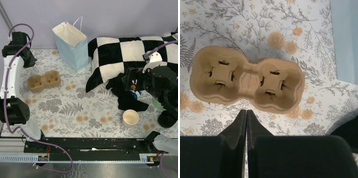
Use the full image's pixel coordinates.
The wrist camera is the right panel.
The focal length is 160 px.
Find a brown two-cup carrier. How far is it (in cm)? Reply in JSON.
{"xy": [247, 79], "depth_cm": 27.0}
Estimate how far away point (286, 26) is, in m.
0.362
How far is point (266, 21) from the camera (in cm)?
35.5
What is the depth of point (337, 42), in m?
0.367
